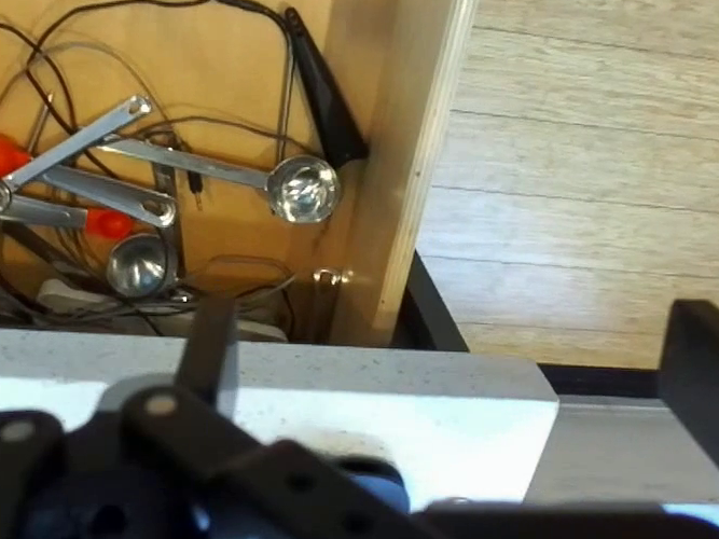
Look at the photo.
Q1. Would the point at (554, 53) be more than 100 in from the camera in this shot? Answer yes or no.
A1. No.

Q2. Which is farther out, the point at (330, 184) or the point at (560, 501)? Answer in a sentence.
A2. I think the point at (560, 501).

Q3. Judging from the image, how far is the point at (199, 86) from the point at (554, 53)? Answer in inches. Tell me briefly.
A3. About 38.3 in.

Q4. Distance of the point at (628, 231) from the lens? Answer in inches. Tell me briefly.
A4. Looks like 58.7 in.

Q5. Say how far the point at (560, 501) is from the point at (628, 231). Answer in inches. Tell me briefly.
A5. Somewhere around 20.5 in.

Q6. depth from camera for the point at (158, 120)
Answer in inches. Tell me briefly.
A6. 17.0 in or so.

